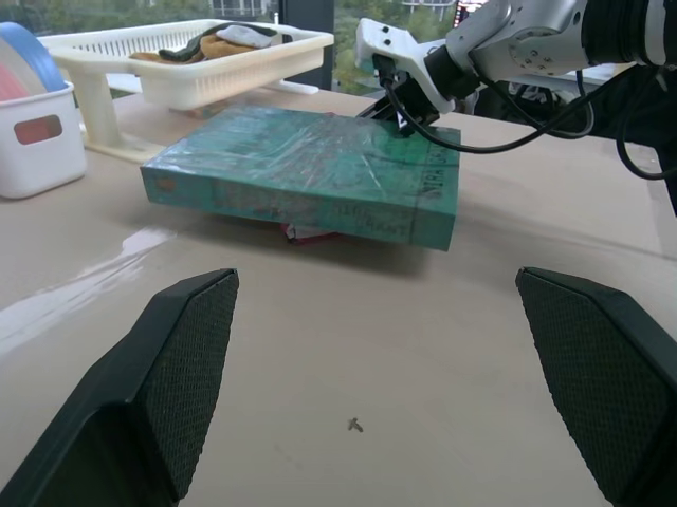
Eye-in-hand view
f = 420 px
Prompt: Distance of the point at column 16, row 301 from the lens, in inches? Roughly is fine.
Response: 10 in

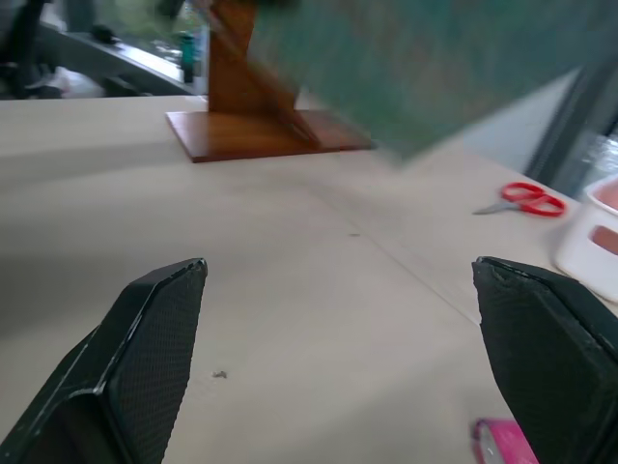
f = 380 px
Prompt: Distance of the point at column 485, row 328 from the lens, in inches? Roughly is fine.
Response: 4 in

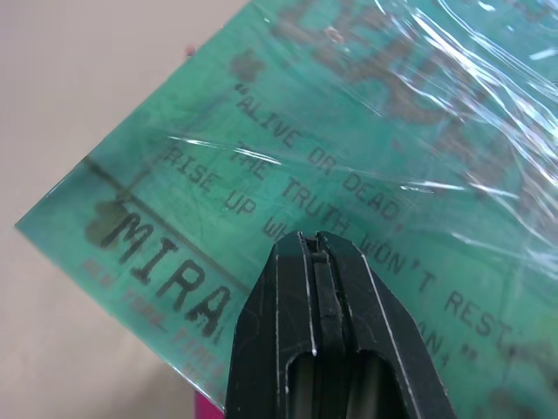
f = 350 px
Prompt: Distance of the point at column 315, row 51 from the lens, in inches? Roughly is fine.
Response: 5 in

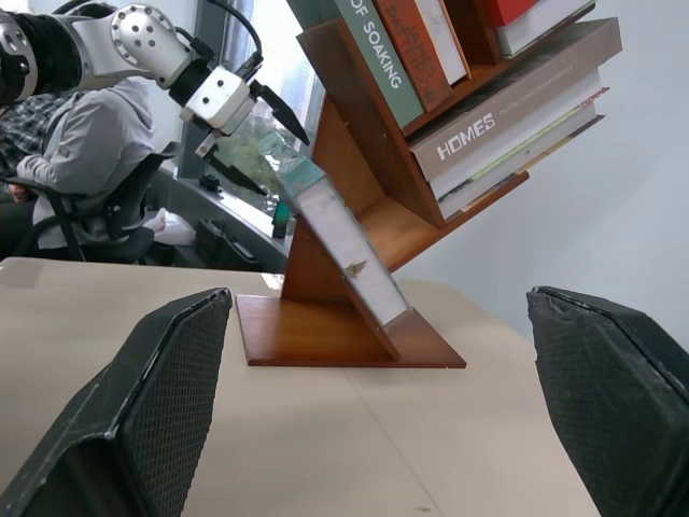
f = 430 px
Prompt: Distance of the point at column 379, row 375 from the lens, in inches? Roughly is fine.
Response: 19 in

